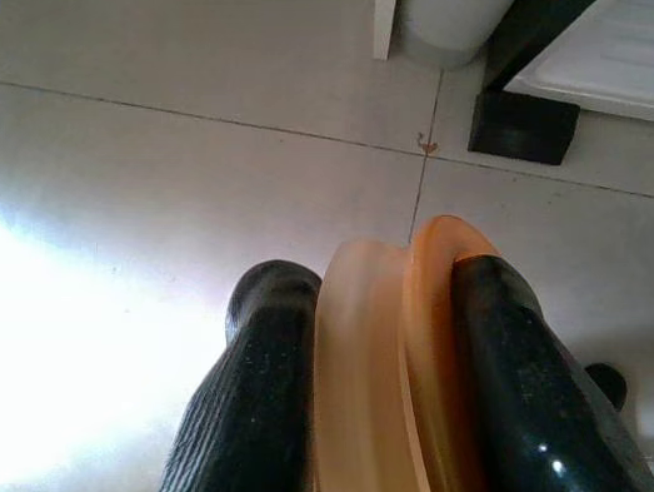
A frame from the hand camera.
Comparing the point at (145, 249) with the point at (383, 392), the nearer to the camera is the point at (383, 392).
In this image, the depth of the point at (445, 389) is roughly 7.0 cm.
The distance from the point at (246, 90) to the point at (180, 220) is 18.4 cm.
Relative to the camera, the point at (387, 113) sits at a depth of 62.9 cm.
